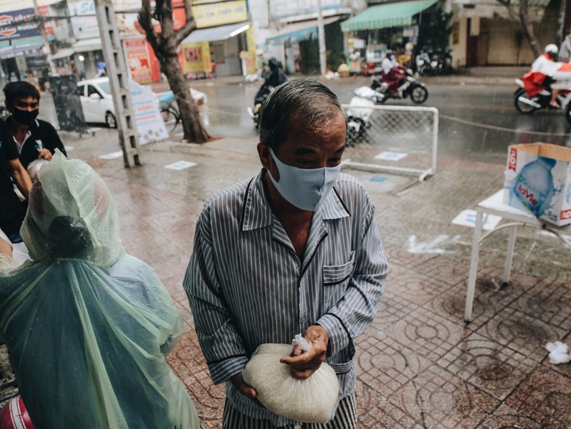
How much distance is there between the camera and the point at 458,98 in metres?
13.2

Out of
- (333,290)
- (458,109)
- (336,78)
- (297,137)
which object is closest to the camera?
(297,137)

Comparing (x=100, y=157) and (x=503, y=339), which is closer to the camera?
(x=503, y=339)

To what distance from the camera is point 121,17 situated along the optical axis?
72.4ft

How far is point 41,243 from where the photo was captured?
1379 millimetres

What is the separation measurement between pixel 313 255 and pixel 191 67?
3024 centimetres

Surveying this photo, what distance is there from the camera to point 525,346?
297 centimetres

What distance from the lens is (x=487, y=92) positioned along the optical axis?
543 inches

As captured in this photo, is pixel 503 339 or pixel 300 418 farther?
pixel 503 339

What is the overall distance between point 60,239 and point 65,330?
0.28 meters

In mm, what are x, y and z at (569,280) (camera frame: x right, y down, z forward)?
(2386, 556, 3745)

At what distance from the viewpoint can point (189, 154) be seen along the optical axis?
9226 millimetres

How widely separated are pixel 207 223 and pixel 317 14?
20.9 metres

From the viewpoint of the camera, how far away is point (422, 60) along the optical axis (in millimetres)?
16185

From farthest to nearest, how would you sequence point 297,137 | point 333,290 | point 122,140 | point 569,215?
point 122,140
point 569,215
point 333,290
point 297,137

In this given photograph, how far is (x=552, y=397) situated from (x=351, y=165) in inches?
210

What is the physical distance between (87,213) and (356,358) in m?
2.15

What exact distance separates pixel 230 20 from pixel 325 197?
26.7m

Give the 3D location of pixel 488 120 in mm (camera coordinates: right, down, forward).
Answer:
(4719, -2180, 10366)

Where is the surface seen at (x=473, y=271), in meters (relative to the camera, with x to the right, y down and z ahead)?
(1.34, 0.41, 3.17)

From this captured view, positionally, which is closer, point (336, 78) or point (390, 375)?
point (390, 375)

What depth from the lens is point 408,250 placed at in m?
4.48

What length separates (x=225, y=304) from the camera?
4.99 ft
